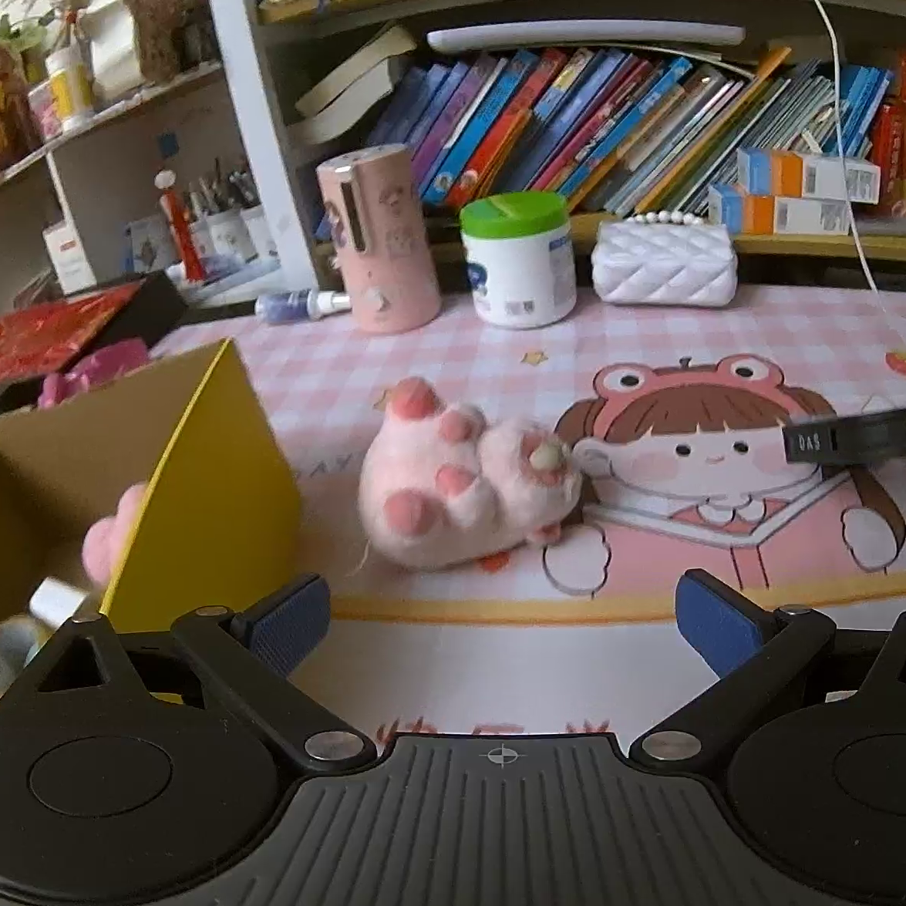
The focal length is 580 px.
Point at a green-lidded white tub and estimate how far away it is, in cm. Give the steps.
Position in the image: (520, 261)
Edges: (467, 266), (573, 255)
Span in the image = √((573 − 467)² + (266 − 255)²) = 107 px
Actual span ≈ 8.9 cm
Distance from the camera = focal length × actual span / span in the image = 580 × 8.9 / 107 = 48.2 cm
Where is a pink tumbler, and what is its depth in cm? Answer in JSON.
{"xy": [385, 238], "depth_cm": 46.0}
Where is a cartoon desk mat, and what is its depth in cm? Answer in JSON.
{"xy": [658, 369], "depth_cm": 41.2}
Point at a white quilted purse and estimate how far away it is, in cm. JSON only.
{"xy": [666, 265], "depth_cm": 44.8}
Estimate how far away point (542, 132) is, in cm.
53.7
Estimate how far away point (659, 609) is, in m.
0.257
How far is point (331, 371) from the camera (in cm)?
47.8
